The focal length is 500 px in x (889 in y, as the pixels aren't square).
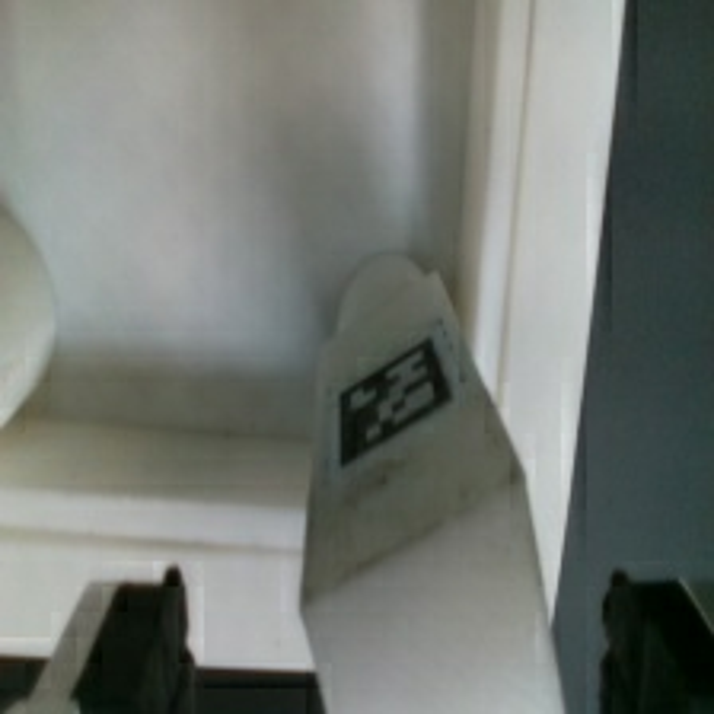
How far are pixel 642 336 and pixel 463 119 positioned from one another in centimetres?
7.0

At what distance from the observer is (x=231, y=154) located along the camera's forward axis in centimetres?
13.9

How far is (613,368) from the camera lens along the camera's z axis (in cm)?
15.8

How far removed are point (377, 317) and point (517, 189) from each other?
0.122 feet

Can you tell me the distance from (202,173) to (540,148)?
88mm

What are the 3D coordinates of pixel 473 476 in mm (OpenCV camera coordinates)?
(15, 9, 67)

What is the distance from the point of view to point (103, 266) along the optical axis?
14.2 centimetres

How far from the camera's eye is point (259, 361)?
0.488ft

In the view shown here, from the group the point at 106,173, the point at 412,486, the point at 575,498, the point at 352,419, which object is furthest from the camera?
the point at 575,498

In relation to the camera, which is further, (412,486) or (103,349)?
(103,349)

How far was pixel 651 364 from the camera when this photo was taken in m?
0.159

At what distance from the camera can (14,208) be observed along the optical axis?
5.44 inches

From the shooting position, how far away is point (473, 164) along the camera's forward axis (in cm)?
13.2

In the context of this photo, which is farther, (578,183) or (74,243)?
(74,243)

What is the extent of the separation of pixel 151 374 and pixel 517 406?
4.05 inches

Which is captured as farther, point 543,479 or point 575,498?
point 575,498

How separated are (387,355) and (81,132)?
0.093 meters

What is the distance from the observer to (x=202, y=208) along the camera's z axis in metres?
0.141

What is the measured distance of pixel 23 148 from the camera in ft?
0.446

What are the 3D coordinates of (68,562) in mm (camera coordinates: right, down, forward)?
(-75, 30, 129)

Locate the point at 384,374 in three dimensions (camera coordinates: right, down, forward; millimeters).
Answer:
(4, 3, 100)

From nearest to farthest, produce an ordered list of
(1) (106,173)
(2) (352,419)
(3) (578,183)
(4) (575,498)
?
(2) (352,419)
(3) (578,183)
(1) (106,173)
(4) (575,498)

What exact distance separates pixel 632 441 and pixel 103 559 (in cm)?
15.8
